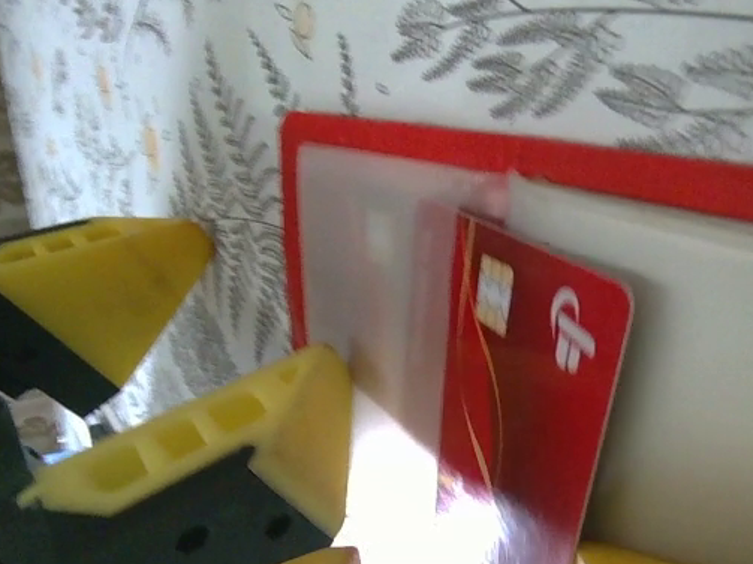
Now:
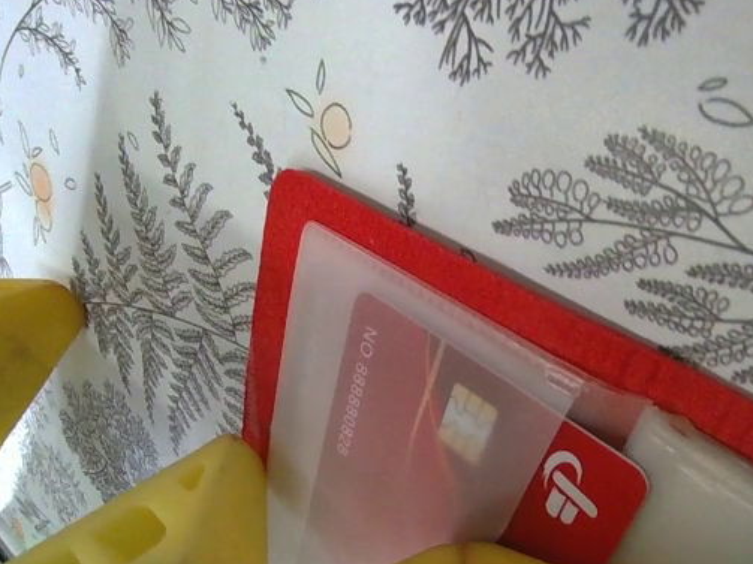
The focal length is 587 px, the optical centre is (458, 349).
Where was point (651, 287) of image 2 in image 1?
[481, 65]
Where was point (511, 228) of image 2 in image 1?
[402, 55]
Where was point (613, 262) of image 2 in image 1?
[458, 55]
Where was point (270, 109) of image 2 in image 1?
[268, 24]
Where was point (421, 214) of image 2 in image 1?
[356, 69]
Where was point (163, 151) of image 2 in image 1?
[215, 85]
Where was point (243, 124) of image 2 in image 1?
[255, 43]
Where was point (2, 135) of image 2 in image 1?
[127, 114]
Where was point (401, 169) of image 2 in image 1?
[340, 37]
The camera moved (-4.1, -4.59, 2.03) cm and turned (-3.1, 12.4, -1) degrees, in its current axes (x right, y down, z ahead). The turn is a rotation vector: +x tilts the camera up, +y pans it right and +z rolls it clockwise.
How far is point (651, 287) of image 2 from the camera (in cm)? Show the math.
Same point in image 1: (481, 65)
Lens distortion: small
Without the rotation = (481, 65) rotated by (3.1, -12.4, 1) degrees = (357, 19)
Parallax in x = 357 − 651 = -294 px
Pixels from centre = 357 − 458 = -101 px
Depth = (focal length × move right − pixels from centre × move ahead) / parallax = (587 × (-4.1) − (-101) × 2.03) / (-294) = (-2406.7 − (-205.03)) / (-294) = -2201.67 / (-294) = 7.5 cm
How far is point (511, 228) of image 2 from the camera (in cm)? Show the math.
Same point in image 1: (402, 55)
Lens distortion: small
Without the rotation = (402, 55) rotated by (3.1, -12.4, 1) degrees = (271, -3)
Parallax in x = 271 − 511 = -240 px
Pixels from centre = 271 − 458 = -187 px
Depth = (focal length × move right − pixels from centre × move ahead) / parallax = (587 × (-4.1) − (-187) × 2.03) / (-240) = (-2406.7 − (-379.61)) / (-240) = -2027.09 / (-240) = 8.4 cm
